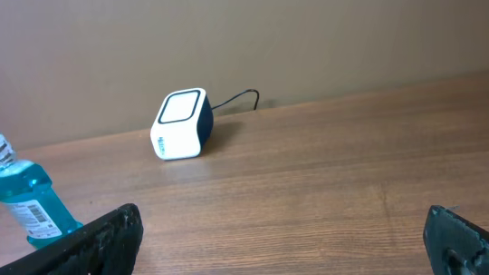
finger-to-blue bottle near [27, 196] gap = 14.0 in
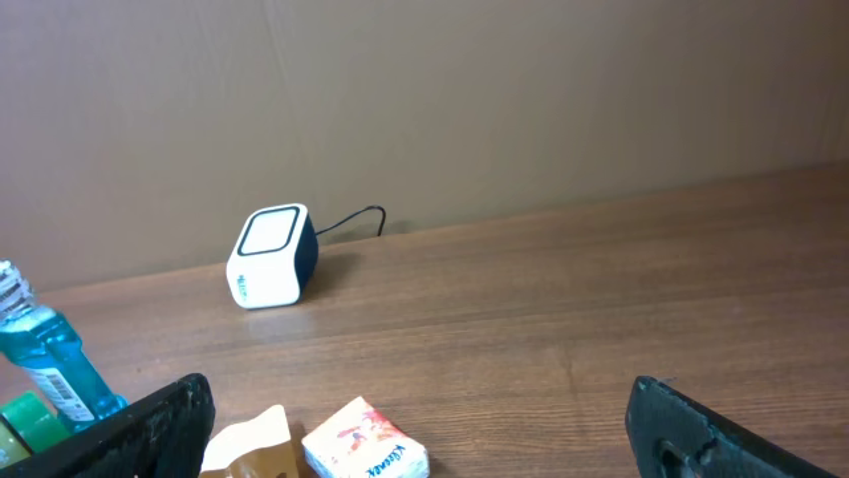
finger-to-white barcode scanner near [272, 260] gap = 17.5 in
